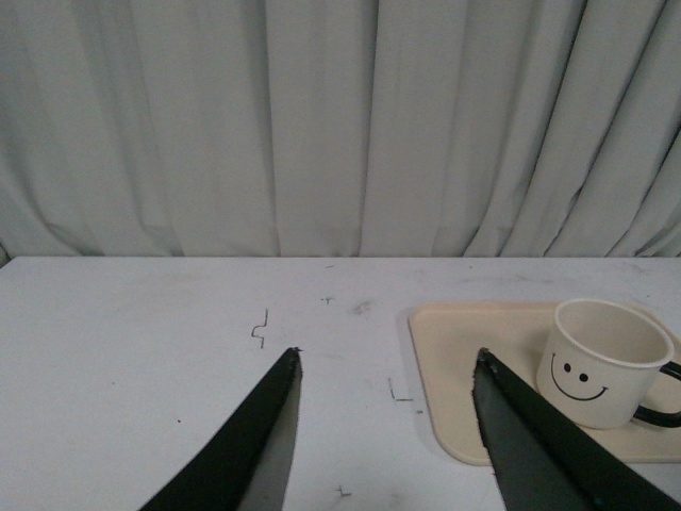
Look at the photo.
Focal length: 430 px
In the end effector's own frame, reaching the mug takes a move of 8.4 inches to the right, 6.9 inches down and 6.6 inches forward.
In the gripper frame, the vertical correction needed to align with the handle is 9.2 inches down.
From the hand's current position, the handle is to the right.
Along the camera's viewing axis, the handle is 14.4 inches out.
